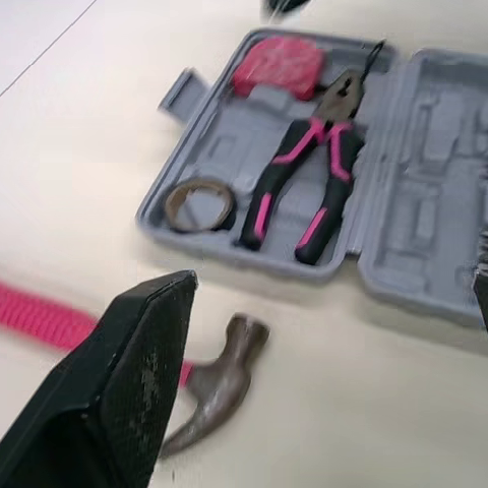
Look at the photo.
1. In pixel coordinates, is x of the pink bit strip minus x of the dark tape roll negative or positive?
negative
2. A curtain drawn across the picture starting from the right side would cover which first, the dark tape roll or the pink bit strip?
the dark tape roll
